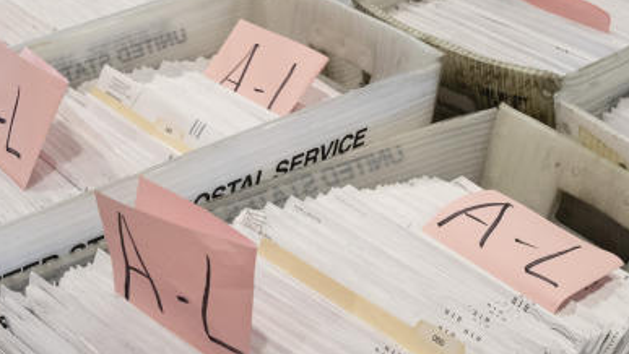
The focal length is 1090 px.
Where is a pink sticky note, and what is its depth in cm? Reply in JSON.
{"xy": [184, 271], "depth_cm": 65.8}
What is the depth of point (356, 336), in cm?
69.0
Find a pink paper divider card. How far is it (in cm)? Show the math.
Location: (520, 247)
Endpoints: (436, 213), (600, 280)
Span in pixels = √((600 - 436)² + (280 - 213)²) = 177 px
Actual span ≈ 12.5 cm
Depth = focal length · actual span / span in pixels = 1090 · 12.5 / 177 = 77.0 cm
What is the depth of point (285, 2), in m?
1.014
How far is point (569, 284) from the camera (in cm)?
73.4
